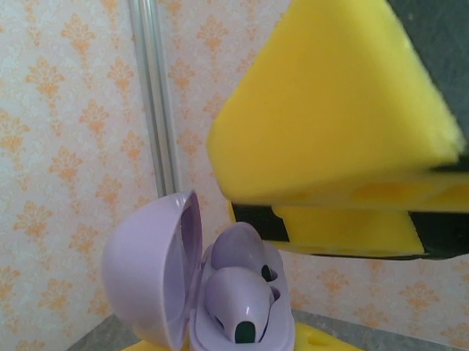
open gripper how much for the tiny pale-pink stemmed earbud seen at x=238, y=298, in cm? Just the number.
1.2

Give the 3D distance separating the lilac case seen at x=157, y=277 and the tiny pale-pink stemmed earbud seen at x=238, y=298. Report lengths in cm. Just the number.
1.5

